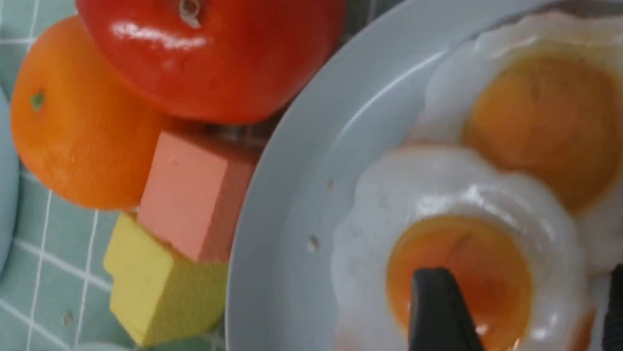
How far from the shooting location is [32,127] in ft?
0.653

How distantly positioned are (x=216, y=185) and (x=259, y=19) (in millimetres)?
56

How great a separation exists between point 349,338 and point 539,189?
0.061 metres

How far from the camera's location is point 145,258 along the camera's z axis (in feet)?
0.624

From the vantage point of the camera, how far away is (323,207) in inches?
6.87

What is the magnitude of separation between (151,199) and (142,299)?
35 millimetres

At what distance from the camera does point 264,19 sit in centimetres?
14.2

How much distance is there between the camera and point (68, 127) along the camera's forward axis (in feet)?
0.624

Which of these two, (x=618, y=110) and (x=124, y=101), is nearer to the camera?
(x=618, y=110)

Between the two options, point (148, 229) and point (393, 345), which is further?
point (148, 229)

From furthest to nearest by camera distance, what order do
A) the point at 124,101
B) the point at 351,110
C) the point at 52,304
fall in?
the point at 52,304, the point at 124,101, the point at 351,110

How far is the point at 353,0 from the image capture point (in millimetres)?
182

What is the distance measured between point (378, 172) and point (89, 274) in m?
0.200

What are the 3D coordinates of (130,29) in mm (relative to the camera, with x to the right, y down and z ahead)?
(-48, -38, 145)

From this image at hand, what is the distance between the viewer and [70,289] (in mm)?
292

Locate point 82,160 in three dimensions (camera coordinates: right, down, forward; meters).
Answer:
(-0.080, -0.005, 0.191)

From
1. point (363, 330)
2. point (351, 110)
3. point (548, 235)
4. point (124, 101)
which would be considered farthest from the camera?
point (124, 101)

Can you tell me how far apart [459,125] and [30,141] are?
15.2cm

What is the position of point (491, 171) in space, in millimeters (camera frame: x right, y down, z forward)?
(41, -1, 126)

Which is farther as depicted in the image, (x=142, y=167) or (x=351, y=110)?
(x=142, y=167)

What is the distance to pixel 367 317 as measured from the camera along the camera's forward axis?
5.52 inches

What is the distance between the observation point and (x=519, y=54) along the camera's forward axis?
0.449 feet

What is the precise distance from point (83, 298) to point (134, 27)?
18.7 centimetres
